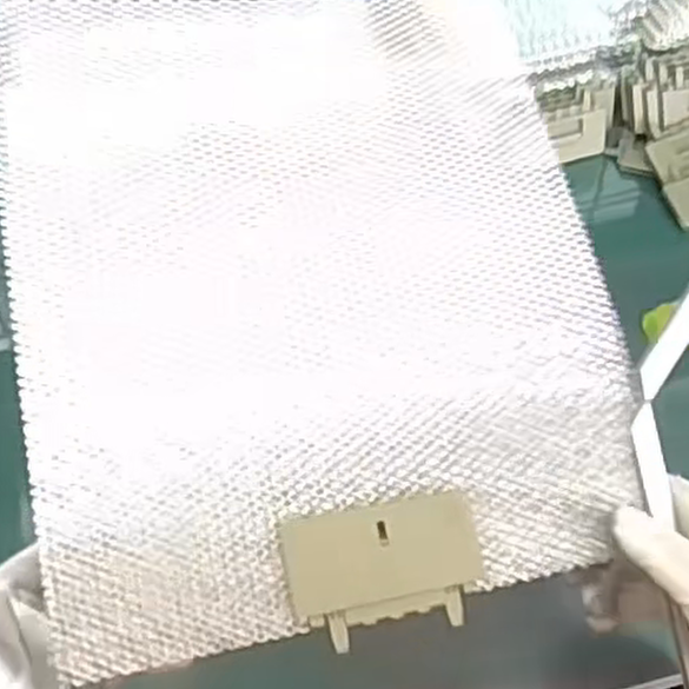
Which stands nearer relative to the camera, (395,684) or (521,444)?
(521,444)

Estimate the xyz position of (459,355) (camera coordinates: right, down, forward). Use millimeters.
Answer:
(55, 5, 426)

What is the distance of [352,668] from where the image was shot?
71.9cm

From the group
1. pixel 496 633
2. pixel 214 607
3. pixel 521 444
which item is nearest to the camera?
pixel 214 607

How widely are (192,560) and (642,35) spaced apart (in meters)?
0.63

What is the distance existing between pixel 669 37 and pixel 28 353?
619mm

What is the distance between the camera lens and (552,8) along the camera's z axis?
74.8cm

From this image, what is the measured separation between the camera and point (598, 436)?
1.368 feet

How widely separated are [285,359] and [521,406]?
0.368 feet

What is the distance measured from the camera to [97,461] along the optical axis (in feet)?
1.25

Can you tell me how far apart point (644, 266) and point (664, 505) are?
0.36 metres

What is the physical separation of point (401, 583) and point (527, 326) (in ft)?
0.45

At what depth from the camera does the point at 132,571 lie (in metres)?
0.37

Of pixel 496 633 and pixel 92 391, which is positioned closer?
pixel 92 391

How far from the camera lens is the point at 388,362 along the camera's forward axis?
420 millimetres

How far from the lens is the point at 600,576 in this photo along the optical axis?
17.00 inches

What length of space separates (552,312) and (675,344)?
0.06m

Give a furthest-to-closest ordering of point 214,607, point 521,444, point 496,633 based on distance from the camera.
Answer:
point 496,633 → point 521,444 → point 214,607

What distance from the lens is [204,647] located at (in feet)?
1.20

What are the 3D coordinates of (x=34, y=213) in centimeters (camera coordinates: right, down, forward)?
(-14.1, -5.9, 42.7)

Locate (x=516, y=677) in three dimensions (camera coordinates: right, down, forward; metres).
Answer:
(0.133, 0.258, 0.674)

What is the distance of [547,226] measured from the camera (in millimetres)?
458

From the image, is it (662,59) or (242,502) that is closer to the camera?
(242,502)
